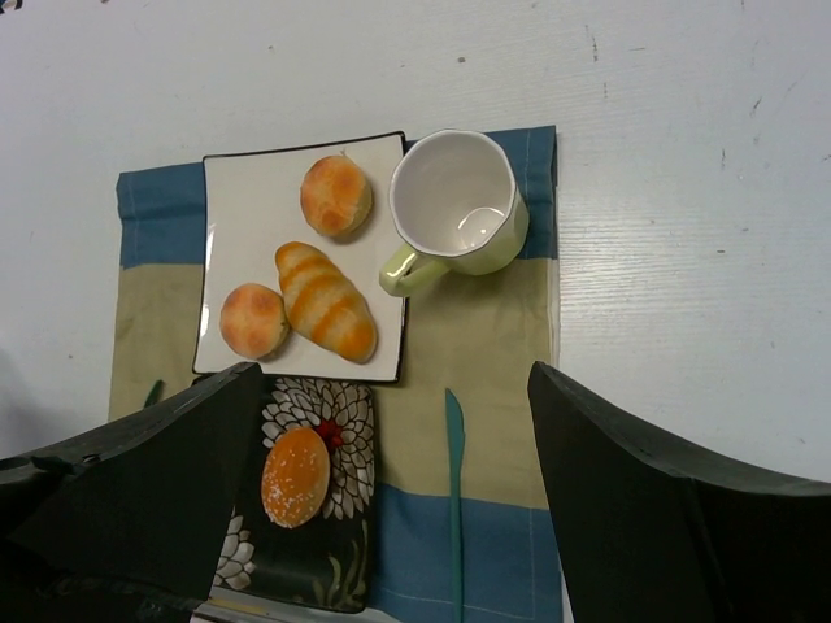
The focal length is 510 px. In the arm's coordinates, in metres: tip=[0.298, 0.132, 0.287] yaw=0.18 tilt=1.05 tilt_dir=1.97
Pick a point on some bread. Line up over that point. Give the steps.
Bread: pixel (327, 310)
Spot straight below the gripper: (528, 380)
Error right in the picture ≈ -0.155 m
Error up in the picture ≈ 0.055 m
Picture right, in the arm's axes = (cos(yaw), sin(yaw)) = (cos(0.18), sin(0.18)) = (0.984, 0.179)
Picture up, in the arm's axes = (-sin(yaw), cos(yaw)) = (-0.179, 0.984)
Move = error right · picture right + error up · picture up = -0.155 · (0.984, 0.179) + 0.055 · (-0.179, 0.984) = (-0.162, 0.026) m
Goal = tip + move = (0.298, 0.132) + (-0.162, 0.026) = (0.136, 0.158) m
Distance to move = √((-0.162)² + 0.026²) = 0.164 m
Lined up before moving (within 0.02 m)? 0.164 ≥ 0.02, so no
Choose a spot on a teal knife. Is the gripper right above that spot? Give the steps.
Teal knife: pixel (455, 415)
Spot straight below the gripper: (528, 380)
Error right in the picture ≈ -0.059 m
Error up in the picture ≈ -0.029 m
Picture right, in the arm's axes = (cos(yaw), sin(yaw)) = (cos(0.18), sin(0.18)) = (0.984, 0.179)
Picture up, in the arm's axes = (-sin(yaw), cos(yaw)) = (-0.179, 0.984)
Move = error right · picture right + error up · picture up = -0.059 · (0.984, 0.179) + (-0.029) · (-0.179, 0.984) = (-0.053, -0.039) m
Goal = tip + move = (0.298, 0.132) + (-0.053, -0.039) = (0.245, 0.093) m
Distance to move = √((-0.053)² + (-0.039)²) = 0.066 m
Lined up (within 0.02 m)? 0.066 ≥ 0.02, so no
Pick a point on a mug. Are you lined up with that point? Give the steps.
Mug: pixel (460, 213)
Spot straight below the gripper: (528, 380)
Error right in the picture ≈ -0.048 m
Error up in the picture ≈ 0.132 m
Picture right, in the arm's axes = (cos(yaw), sin(yaw)) = (cos(0.18), sin(0.18)) = (0.984, 0.179)
Picture up, in the arm's axes = (-sin(yaw), cos(yaw)) = (-0.179, 0.984)
Move = error right · picture right + error up · picture up = -0.048 · (0.984, 0.179) + 0.132 · (-0.179, 0.984) = (-0.071, 0.121) m
Goal = tip + move = (0.298, 0.132) + (-0.071, 0.121) = (0.227, 0.253) m
Distance to move = √((-0.071)² + 0.121²) = 0.140 m
Lined up (within 0.02 m)? 0.140 ≥ 0.02, so no
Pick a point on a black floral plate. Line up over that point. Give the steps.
Black floral plate: pixel (313, 565)
Spot straight below the gripper: (528, 380)
Error right in the picture ≈ -0.185 m
Error up in the picture ≈ -0.161 m
Picture right, in the arm's axes = (cos(yaw), sin(yaw)) = (cos(0.18), sin(0.18)) = (0.984, 0.179)
Picture up, in the arm's axes = (-sin(yaw), cos(yaw)) = (-0.179, 0.984)
Move = error right · picture right + error up · picture up = -0.185 · (0.984, 0.179) + (-0.161) · (-0.179, 0.984) = (-0.153, -0.192) m
Goal = tip + move = (0.298, 0.132) + (-0.153, -0.192) = (0.145, -0.060) m
Distance to move = √((-0.153)² + (-0.192)²) = 0.246 m
Lined up before moving (within 0.02 m)? 0.246 ≥ 0.02, so no
